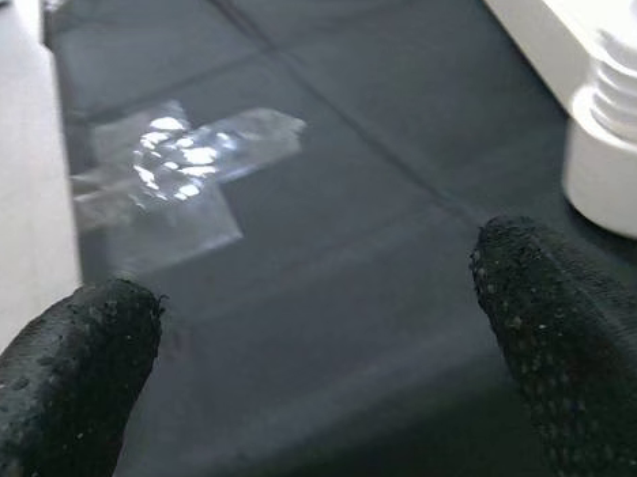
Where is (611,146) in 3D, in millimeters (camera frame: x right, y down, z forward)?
(103, -33, 202)

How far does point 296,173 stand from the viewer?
0.297m

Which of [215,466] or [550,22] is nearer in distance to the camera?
[215,466]

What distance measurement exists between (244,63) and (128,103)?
86 mm

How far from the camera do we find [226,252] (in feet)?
0.868

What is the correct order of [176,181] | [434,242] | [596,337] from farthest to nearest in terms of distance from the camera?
[176,181] → [434,242] → [596,337]

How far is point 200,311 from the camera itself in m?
0.239

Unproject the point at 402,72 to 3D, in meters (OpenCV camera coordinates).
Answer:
(0.051, -0.103, 0.349)

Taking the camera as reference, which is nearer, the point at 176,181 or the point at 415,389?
the point at 415,389

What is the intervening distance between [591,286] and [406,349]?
137mm

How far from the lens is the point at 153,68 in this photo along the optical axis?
412 mm

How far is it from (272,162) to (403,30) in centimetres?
15.3

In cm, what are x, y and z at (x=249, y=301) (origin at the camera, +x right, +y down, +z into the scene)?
(-3.0, 2.7, 23.9)

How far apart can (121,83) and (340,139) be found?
7.57 inches

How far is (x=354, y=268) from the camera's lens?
24.2cm

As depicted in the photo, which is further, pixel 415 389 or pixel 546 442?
pixel 415 389

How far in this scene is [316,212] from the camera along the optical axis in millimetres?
273

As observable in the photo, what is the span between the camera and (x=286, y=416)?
0.652 feet

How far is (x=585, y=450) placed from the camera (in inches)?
2.77

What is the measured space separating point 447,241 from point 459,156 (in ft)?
0.192

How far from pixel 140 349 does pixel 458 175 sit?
21.1 centimetres

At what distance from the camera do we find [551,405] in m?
0.078

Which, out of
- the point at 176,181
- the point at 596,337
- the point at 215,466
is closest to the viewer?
the point at 596,337
